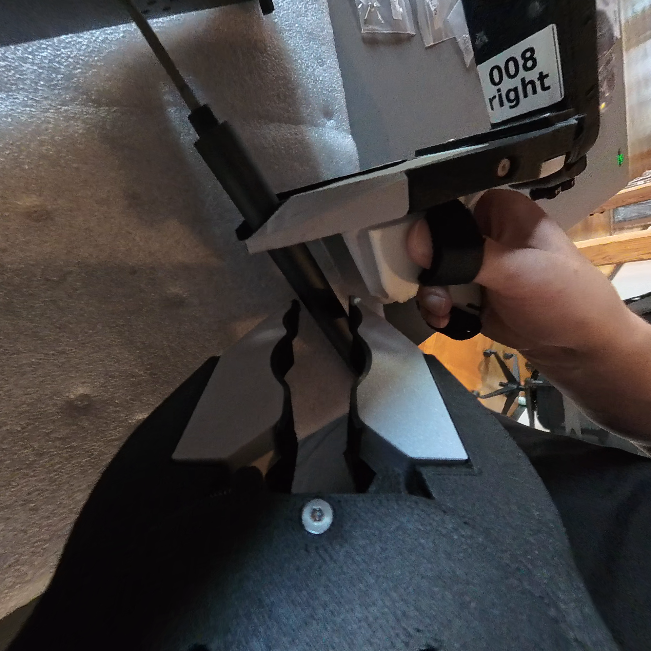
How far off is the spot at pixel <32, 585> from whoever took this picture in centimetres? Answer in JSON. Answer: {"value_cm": 9.7}
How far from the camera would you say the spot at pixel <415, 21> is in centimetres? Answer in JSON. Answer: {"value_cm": 21.0}
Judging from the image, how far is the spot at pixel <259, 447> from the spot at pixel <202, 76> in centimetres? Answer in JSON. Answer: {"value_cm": 16.0}
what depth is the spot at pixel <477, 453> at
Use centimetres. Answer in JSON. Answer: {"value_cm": 6.4}
